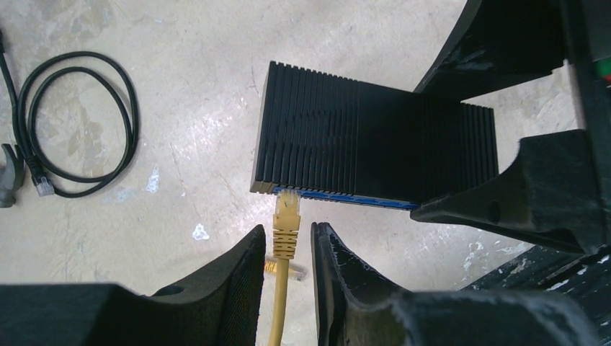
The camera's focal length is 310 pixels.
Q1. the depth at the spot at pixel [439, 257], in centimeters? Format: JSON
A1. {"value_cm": 28.5}

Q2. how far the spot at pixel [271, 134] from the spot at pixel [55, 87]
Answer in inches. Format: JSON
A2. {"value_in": 12.0}

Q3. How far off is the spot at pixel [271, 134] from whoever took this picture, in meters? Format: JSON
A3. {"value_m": 0.154}

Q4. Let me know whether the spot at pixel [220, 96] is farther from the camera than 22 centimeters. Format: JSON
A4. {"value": true}

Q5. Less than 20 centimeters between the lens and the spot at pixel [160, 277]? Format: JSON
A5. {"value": false}

